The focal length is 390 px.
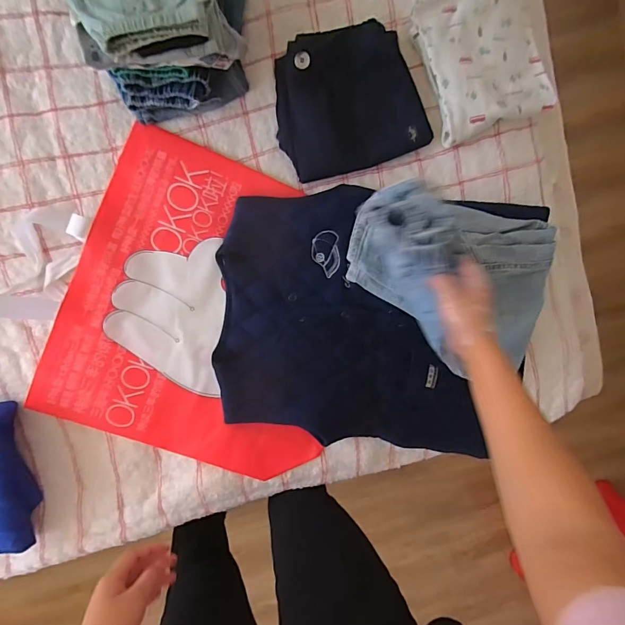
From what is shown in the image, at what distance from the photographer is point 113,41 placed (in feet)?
1.399

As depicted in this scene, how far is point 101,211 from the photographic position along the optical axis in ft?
1.848

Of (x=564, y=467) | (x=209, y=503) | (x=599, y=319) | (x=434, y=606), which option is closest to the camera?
(x=564, y=467)

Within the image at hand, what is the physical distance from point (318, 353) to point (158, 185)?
13.51 inches

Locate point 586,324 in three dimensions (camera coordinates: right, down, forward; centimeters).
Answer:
(48.2, 2.2, 68.9)

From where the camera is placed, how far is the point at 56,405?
57.2cm

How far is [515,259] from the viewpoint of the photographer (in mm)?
580

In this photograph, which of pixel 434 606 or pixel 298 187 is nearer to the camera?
pixel 298 187

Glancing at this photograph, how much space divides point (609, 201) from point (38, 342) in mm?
1544

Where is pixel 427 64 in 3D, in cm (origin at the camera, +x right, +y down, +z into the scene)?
(16.5, -35.6, 56.2)

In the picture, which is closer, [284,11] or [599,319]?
[284,11]

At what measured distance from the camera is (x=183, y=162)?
1.884 ft

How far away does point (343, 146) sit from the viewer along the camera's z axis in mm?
576

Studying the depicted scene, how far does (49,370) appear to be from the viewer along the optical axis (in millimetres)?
563

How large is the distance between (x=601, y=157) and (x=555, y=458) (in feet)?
4.152

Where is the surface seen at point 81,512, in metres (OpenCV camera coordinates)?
(-0.358, 0.311, 0.606)

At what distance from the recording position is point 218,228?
589 mm

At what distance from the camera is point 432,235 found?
418 mm

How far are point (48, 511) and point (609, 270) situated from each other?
5.461 ft

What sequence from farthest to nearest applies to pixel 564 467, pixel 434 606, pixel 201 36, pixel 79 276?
pixel 434 606
pixel 79 276
pixel 201 36
pixel 564 467

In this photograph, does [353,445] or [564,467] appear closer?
[564,467]

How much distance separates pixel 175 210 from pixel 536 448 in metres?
0.539

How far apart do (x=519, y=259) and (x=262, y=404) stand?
0.438m
